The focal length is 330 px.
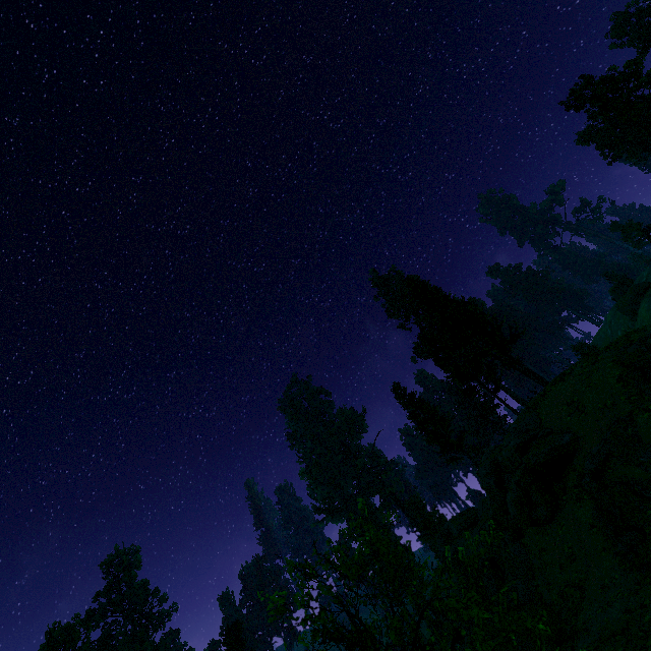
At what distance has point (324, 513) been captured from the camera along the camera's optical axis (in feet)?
259

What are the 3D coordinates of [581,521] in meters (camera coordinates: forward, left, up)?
(17.83, -14.01, -10.72)

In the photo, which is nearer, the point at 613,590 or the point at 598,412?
the point at 613,590

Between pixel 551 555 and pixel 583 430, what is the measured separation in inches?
341

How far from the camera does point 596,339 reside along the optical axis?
2798 inches

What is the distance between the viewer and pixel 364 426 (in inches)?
3000

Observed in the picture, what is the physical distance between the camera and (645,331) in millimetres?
19250

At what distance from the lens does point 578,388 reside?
66.7 ft

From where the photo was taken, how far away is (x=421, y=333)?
44094mm

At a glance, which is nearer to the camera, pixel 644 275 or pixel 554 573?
pixel 554 573

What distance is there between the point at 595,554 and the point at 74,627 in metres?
88.2

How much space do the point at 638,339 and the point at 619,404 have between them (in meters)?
4.39

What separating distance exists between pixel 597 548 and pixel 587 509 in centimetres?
177

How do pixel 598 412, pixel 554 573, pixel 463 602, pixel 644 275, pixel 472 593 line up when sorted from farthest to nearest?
1. pixel 644 275
2. pixel 554 573
3. pixel 598 412
4. pixel 472 593
5. pixel 463 602

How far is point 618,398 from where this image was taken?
57.9 ft

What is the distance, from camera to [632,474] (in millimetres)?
15688

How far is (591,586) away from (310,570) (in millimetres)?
16917

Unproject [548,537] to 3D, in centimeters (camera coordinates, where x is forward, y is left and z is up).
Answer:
(2053, -1408, -1338)

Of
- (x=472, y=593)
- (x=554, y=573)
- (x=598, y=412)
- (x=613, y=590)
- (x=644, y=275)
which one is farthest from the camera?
(x=644, y=275)

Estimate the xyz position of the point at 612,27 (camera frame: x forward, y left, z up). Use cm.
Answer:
(6488, -5727, 5930)

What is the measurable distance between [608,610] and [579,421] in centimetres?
874

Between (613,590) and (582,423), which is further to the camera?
(582,423)

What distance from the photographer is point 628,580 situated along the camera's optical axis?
1454 cm
